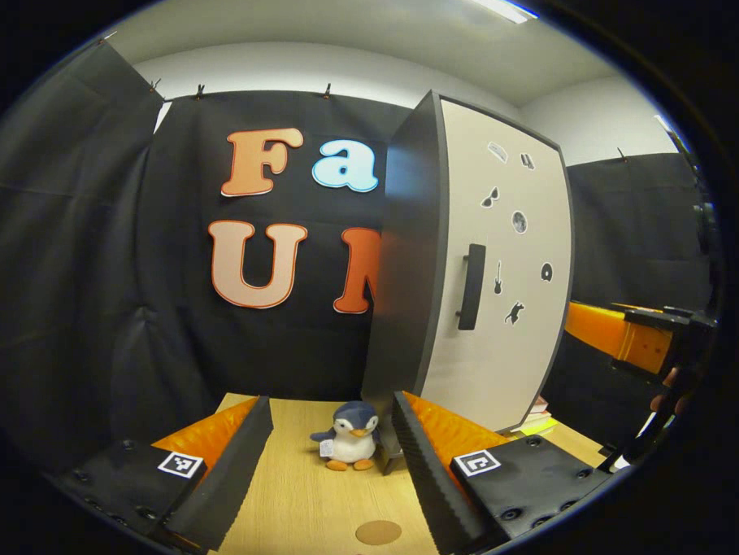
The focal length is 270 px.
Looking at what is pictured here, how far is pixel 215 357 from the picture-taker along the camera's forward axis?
76.9 cm

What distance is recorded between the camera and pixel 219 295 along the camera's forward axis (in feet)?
2.49

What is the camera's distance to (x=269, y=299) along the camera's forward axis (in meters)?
0.79

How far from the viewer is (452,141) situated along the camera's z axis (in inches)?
15.13

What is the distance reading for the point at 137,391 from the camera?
51.5 cm

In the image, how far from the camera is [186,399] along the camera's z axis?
2.385 ft

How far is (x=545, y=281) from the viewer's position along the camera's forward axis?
17.92 inches

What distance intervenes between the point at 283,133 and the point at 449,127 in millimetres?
677

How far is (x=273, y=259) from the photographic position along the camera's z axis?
78.6 cm

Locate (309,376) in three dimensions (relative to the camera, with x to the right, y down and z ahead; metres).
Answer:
(-0.204, 0.399, 0.842)

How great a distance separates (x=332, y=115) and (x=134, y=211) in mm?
843

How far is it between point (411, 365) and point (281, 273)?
0.54m

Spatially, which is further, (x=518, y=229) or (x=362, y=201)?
(x=362, y=201)

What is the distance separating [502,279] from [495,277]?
0.02 m

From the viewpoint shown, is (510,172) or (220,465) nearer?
(220,465)

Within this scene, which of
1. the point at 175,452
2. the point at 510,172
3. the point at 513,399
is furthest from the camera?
the point at 513,399

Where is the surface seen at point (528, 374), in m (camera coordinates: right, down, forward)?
(0.375, 0.244, 0.476)

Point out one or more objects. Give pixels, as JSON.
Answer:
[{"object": "bench", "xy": [308, 497]}]
